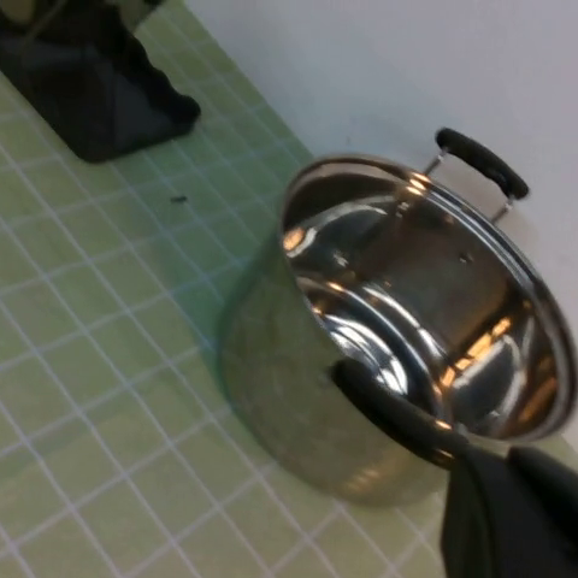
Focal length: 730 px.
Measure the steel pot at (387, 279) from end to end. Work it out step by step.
True size ≈ 23.2 cm
Edges: (339, 157), (434, 488)
Size in pixels = sqrt((434 - 339)^2 + (488 - 157)^2) = 344 px
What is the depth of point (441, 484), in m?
0.485
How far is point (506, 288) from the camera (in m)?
0.546
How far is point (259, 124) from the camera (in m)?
0.699
